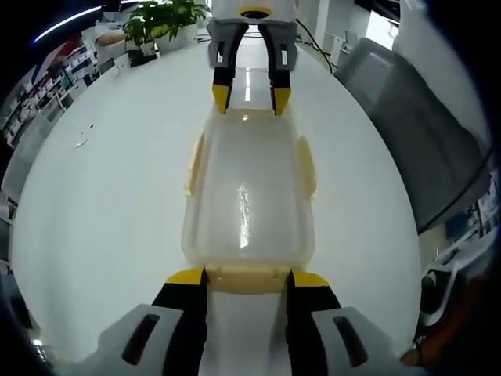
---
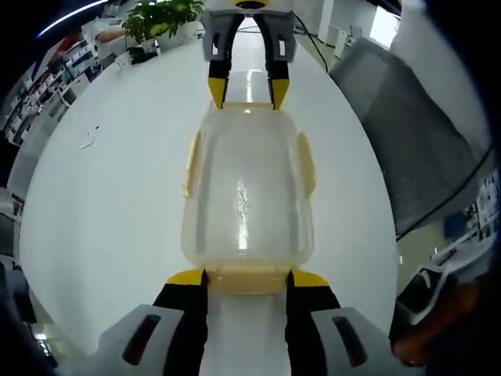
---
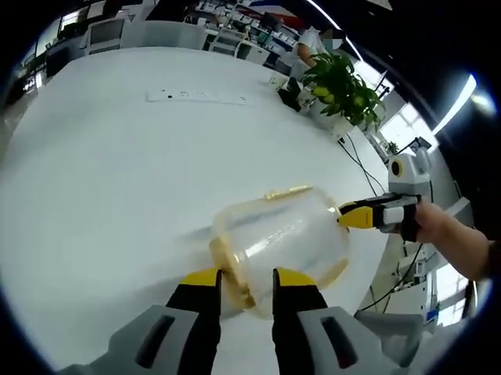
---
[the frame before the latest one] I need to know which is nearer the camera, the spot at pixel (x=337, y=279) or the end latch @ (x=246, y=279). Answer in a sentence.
Of the spot at pixel (x=337, y=279) and the end latch @ (x=246, y=279), the one in front from the camera's view is the end latch @ (x=246, y=279).
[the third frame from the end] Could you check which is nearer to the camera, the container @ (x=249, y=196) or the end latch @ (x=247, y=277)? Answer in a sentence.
Checking the container @ (x=249, y=196) against the end latch @ (x=247, y=277), the one with less depth is the end latch.
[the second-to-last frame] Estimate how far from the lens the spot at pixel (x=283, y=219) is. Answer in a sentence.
The spot at pixel (x=283, y=219) lies at roughly 13.4 cm from the camera.
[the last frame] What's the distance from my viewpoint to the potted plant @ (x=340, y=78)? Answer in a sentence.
The photo places the potted plant @ (x=340, y=78) at a depth of 41.4 cm.
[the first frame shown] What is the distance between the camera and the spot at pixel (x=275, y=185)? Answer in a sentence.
Measured from the camera, the spot at pixel (x=275, y=185) is 14.7 cm away.
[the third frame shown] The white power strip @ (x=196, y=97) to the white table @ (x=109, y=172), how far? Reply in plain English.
Straight-line distance, the white power strip @ (x=196, y=97) to the white table @ (x=109, y=172): 26.4 cm.
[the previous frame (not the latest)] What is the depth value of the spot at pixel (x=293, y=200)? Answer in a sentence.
The spot at pixel (x=293, y=200) is at a depth of 14.2 cm.
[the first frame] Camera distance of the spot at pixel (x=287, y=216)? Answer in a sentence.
Along the camera's viewing axis, the spot at pixel (x=287, y=216) is 13.6 cm out.
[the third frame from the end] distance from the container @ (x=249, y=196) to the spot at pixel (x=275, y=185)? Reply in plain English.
Straight-line distance, the container @ (x=249, y=196) to the spot at pixel (x=275, y=185): 2.6 cm.
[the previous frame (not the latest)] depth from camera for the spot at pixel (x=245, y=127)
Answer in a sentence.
The z-distance from the camera to the spot at pixel (x=245, y=127) is 17.3 cm.
